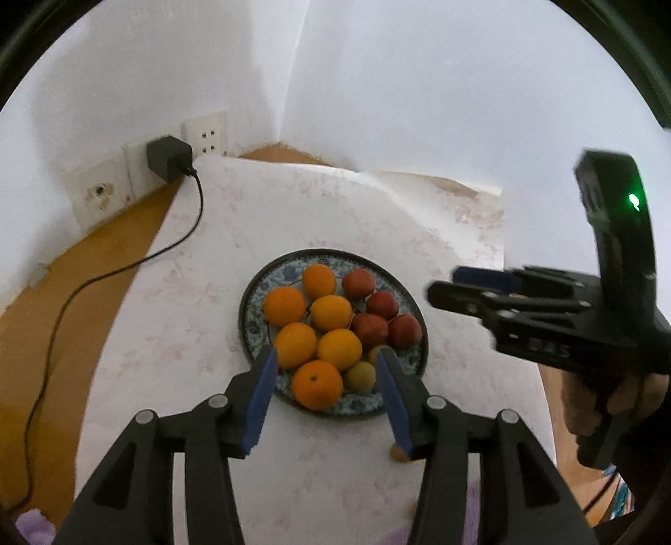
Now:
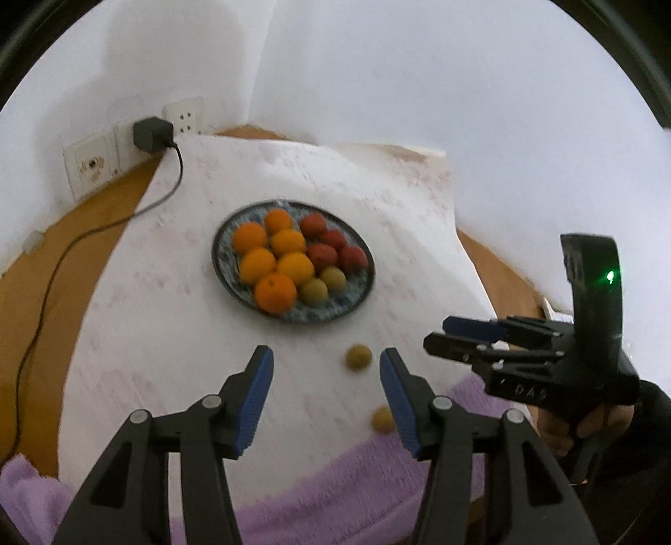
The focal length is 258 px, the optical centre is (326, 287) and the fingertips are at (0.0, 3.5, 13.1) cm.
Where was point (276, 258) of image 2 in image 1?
[317, 335]
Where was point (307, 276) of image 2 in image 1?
[354, 360]
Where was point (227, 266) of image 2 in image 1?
[258, 340]
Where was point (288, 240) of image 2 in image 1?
[331, 310]
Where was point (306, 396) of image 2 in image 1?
[345, 492]
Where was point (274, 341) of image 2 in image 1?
[313, 434]
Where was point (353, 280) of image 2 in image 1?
[404, 356]
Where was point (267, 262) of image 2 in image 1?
[307, 343]
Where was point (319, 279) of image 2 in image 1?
[367, 363]
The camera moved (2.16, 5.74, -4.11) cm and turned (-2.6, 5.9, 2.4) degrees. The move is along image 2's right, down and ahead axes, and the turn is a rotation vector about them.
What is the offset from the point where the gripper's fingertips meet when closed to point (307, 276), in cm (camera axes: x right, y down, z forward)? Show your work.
Same point in image 1: (354, 360)
Lens distortion: small
Without the rotation = (354, 360) rotated by (2.6, -5.9, -2.4) degrees = (330, 346)
Shift in y = 346 - 276 = 70 px
Pixels from centre = 346 - 287 = 59 px
Depth = (focal length · move down - pixels from centre · move ahead) / shift = (258 · 5.74 - 59 · (-4.11)) / 70 = (1480.92 - (-242.49)) / 70 = 1723.41 / 70 = 24.6 cm
Right of the camera = (x - centre x) · depth / focal length = (307 - 326) · 24.6 / 258 = -1.8 cm
Down from the camera = (y - centre y) · depth / focal length = (276 - 287) · 24.6 / 258 = -1.0 cm
Offset = (right, down, depth) - fingertips = (-1.8, -1.0, 24.6) - (0.0, 3.5, 13.1) = (-1.8, -4.5, 11.5) cm
Would the fingertips close on that exact spot? no
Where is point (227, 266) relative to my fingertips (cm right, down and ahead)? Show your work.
Same point in image 1: (258, 340)
Lens distortion: small
Without the rotation = (258, 340) rotated by (2.6, -5.9, -2.4) degrees = (232, 333)
Shift in y = 333 - 266 = 67 px
Pixels from centre = 333 - 287 = 46 px
Depth = (focal length · move down - pixels from centre · move ahead) / shift = (258 · 5.74 - 46 · (-4.11)) / 67 = (1480.92 - (-189.06)) / 67 = 1669.98 / 67 = 24.9 cm
Right of the camera ≈ -10.1 cm
Down from the camera ≈ -2.1 cm
Offset = (right, down, depth) - fingertips = (-10.1, -2.1, 24.9) - (0.0, 3.5, 13.1) = (-10.1, -5.6, 11.8) cm
Would the fingertips close on that exact spot? no
